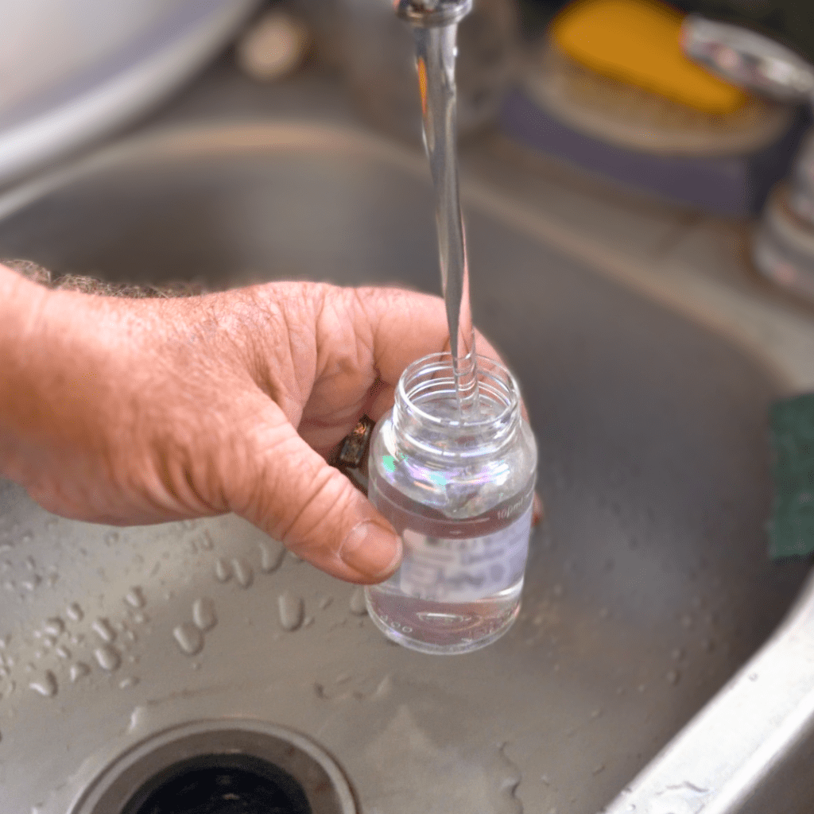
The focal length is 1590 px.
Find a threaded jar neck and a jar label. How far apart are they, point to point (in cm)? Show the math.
Threaded jar neck: pixel (444, 416), depth ≈ 48.6 cm
Jar label: pixel (465, 563), depth ≈ 47.4 cm
Gap in the image plane ≈ 4.4 cm
Depth gap = 48.6 - 47.4 = 1.2 cm
Distance = sqrt(gap in the image plane^2 + depth gap^2) = sqrt(4.4^2 + 1.2^2) = 4.6 cm
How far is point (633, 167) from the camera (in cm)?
72.7
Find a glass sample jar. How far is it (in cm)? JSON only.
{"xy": [453, 507], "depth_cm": 47.8}
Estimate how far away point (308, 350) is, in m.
0.510
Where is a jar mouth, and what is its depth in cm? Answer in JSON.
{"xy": [442, 384], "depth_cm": 49.9}
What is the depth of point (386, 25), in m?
0.742
